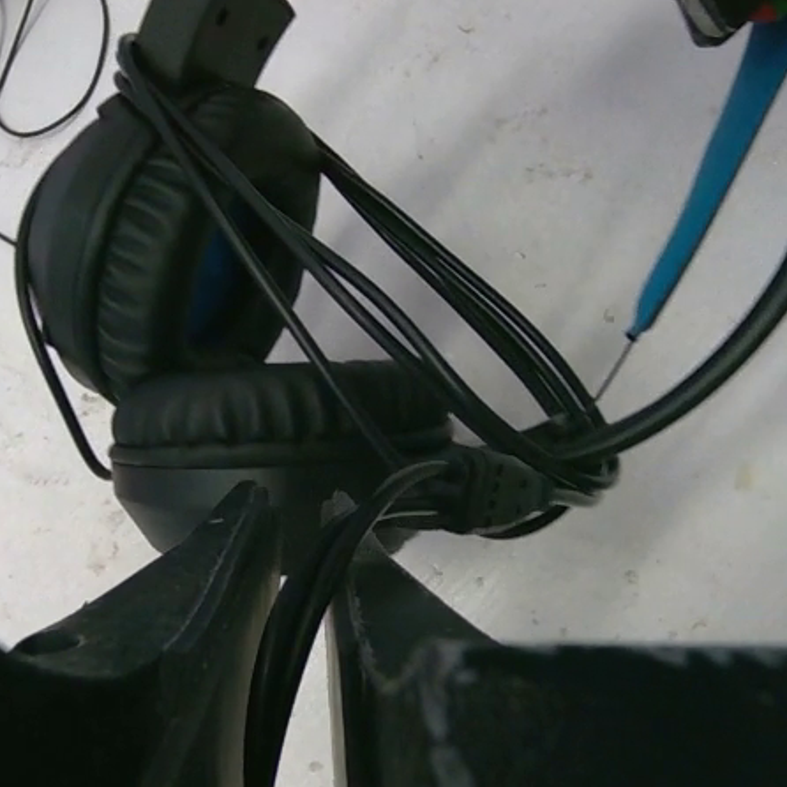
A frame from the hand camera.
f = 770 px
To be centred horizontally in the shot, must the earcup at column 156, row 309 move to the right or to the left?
right

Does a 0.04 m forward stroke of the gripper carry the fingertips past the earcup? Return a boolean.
false

